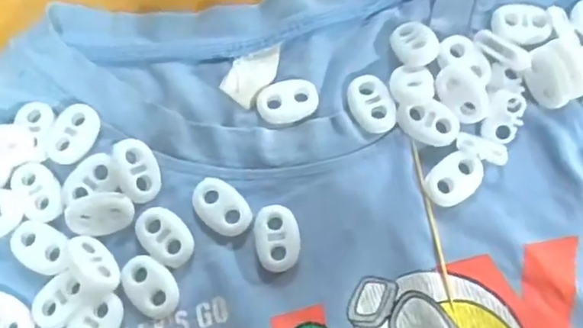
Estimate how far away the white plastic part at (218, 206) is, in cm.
20.1
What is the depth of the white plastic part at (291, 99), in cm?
21.2
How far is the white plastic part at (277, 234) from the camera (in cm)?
19.9
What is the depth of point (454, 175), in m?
0.200
